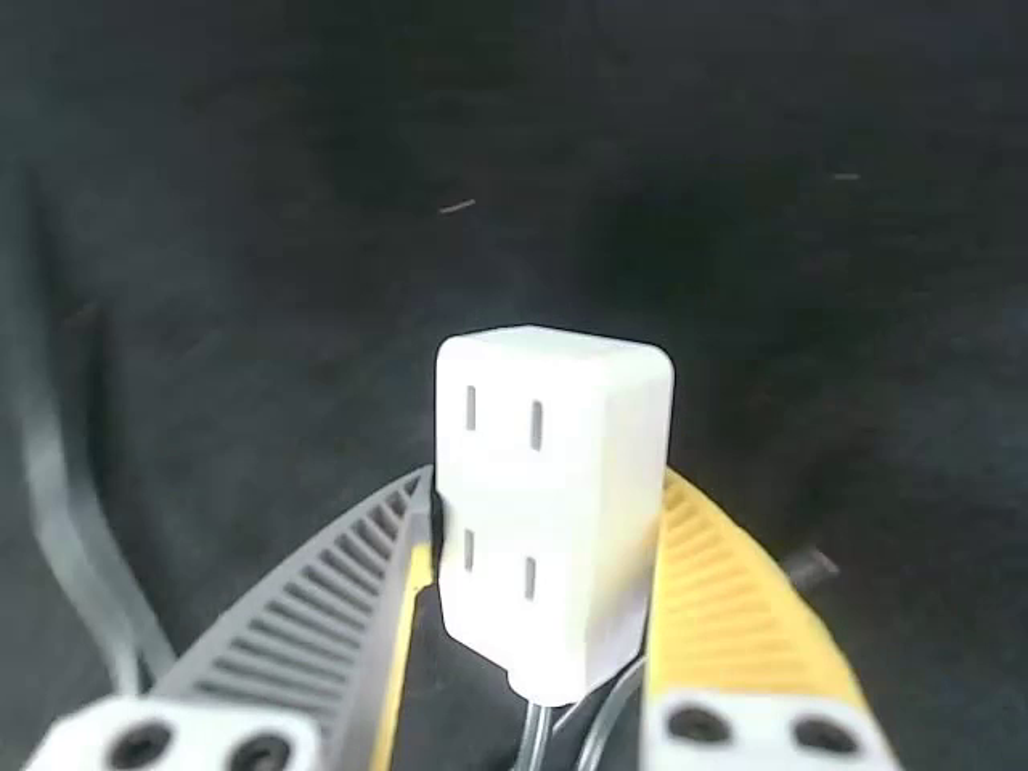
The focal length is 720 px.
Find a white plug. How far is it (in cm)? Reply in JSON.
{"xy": [551, 416], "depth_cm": 11.2}
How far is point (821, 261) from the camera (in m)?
0.143
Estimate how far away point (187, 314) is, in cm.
16.7
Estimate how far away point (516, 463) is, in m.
0.118
